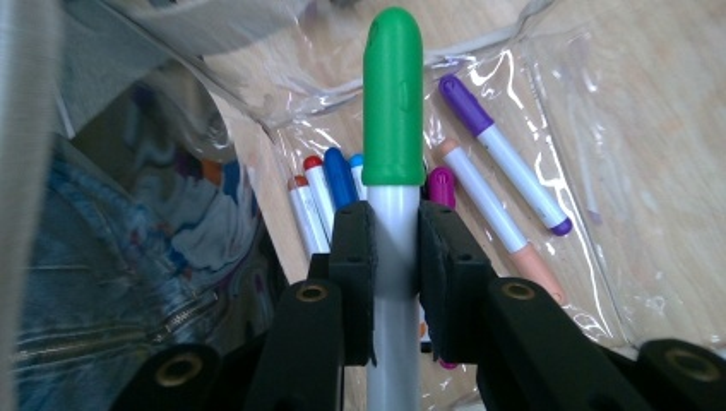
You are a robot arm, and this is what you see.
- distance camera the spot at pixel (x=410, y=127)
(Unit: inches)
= 4.3
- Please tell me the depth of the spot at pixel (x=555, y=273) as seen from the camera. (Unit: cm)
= 26.0
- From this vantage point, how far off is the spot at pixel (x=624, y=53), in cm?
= 26.5
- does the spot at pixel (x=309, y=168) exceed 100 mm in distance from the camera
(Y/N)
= Y
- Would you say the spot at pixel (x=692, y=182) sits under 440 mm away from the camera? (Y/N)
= Y
